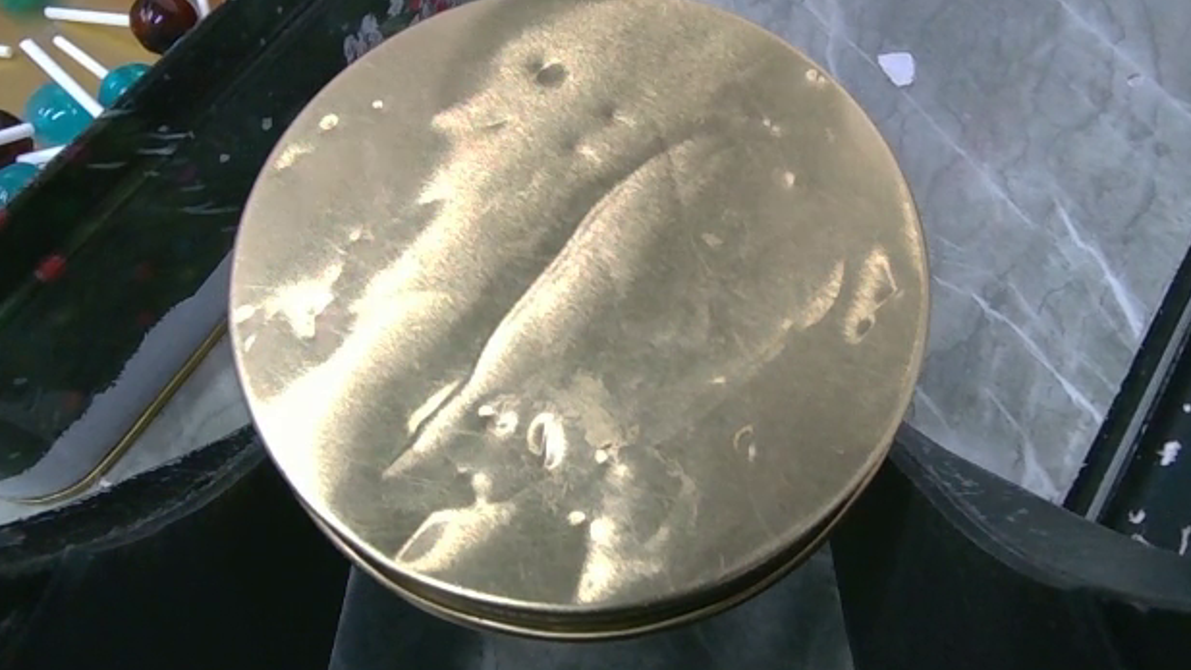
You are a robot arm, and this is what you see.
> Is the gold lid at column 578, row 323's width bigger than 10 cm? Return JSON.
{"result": false}
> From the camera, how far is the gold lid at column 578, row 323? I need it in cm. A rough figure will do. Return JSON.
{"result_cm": 9}
